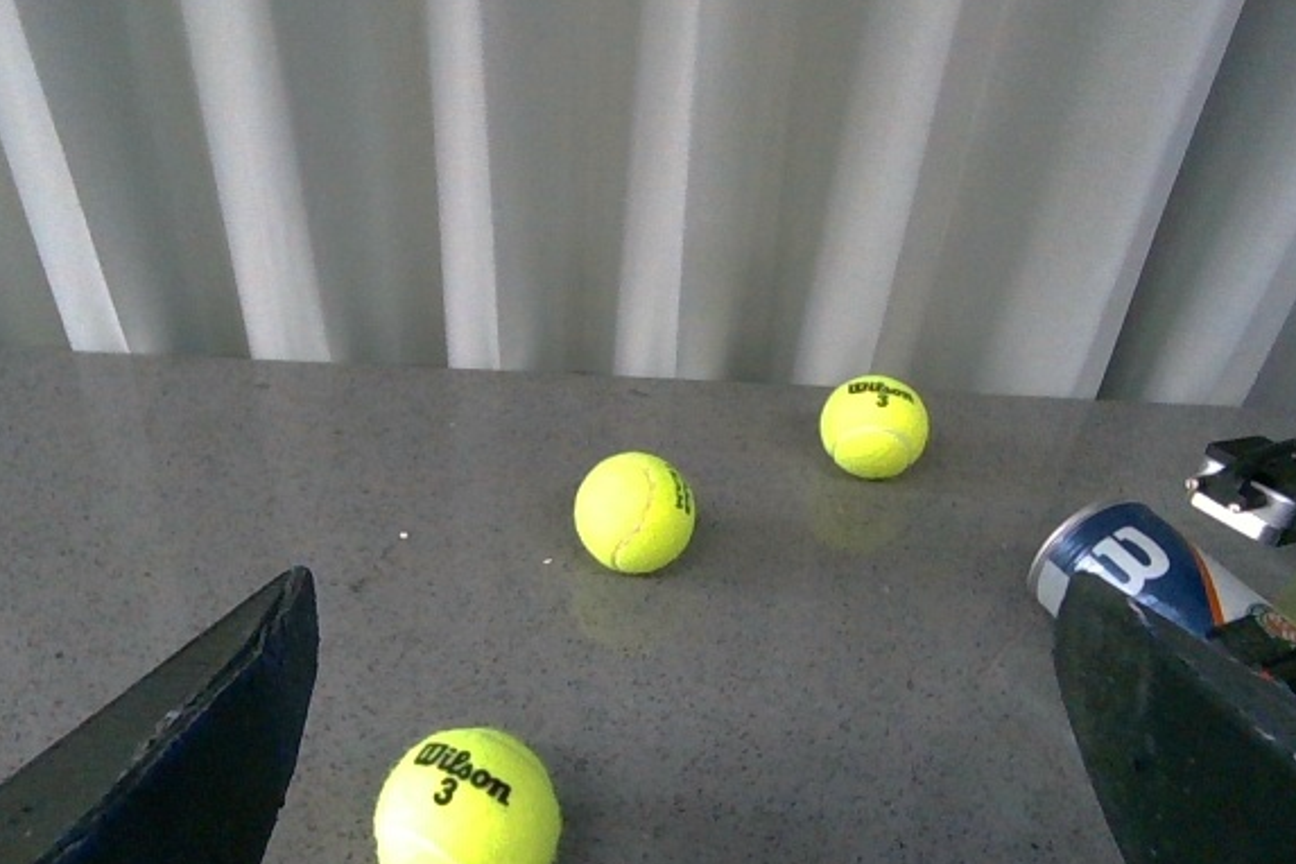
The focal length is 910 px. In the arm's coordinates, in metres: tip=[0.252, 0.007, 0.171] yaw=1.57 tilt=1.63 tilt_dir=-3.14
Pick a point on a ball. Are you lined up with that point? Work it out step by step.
Ball: pixel (464, 824)
Going straight down, the gripper lands: below the image
Error right in the image ≈ -0.049 m
Error up in the image ≈ 0.134 m
Image right, in the arm's axes = (cos(yaw), sin(yaw)) = (cos(1.57), sin(1.57)) = (0.001, 1.000)
Image up, in the arm's axes = (-sin(yaw), cos(yaw)) = (-1.000, 0.001)
Move = error right * image right + error up * image up = -0.049 * (0.001, 1.000) + 0.134 * (-1.000, 0.001) = (-0.134, -0.049) m
New position = tip + move = (0.252, 0.007) + (-0.134, -0.049) = (0.118, -0.042) m
Distance to move = sqrt((-0.134)^2 + (-0.049)^2) = 0.143 m
Lined up (within 0.02 m)? 0.143 >= 0.02, so no
